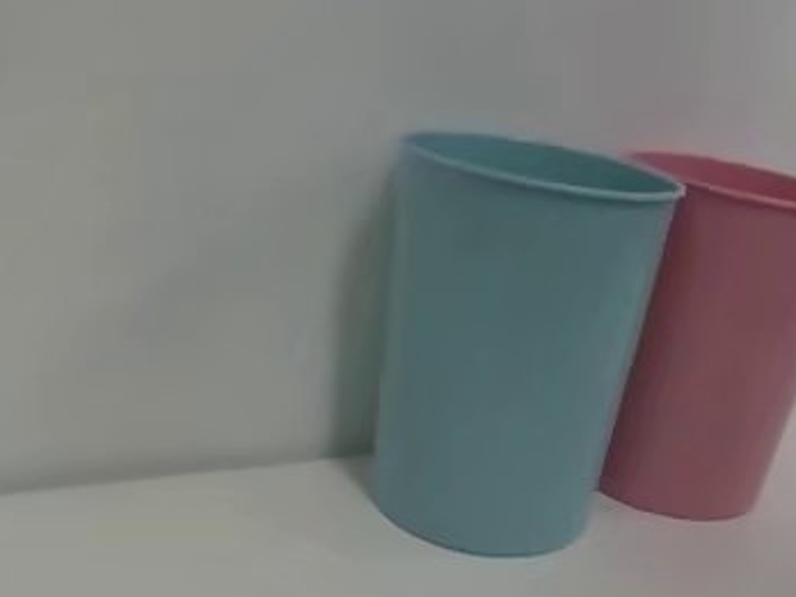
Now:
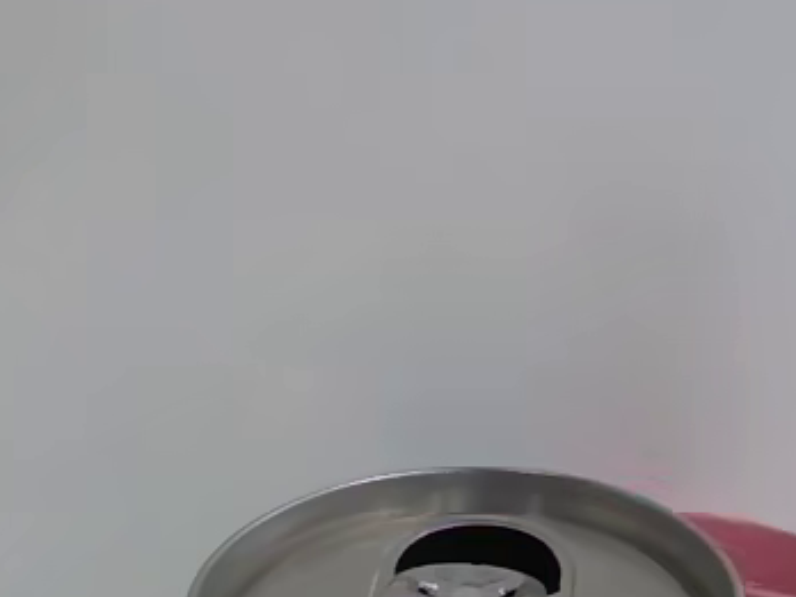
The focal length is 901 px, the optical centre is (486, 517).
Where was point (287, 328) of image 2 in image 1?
out of view
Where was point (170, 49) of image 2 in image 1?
out of view
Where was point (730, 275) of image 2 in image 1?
out of view
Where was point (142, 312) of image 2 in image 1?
out of view
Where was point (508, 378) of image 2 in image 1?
out of view
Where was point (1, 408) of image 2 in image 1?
out of view
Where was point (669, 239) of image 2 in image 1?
out of view
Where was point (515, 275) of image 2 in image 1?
out of view
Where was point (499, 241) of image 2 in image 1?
out of view
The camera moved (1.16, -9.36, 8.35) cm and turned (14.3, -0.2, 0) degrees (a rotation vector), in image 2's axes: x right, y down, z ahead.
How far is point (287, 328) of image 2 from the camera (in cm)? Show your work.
Match in image 1: out of view, so can't triangulate
Depth by eye ~ 45.2 cm
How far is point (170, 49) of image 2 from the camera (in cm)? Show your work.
Match in image 1: out of view, so can't triangulate
Depth by eye ~ 39.1 cm
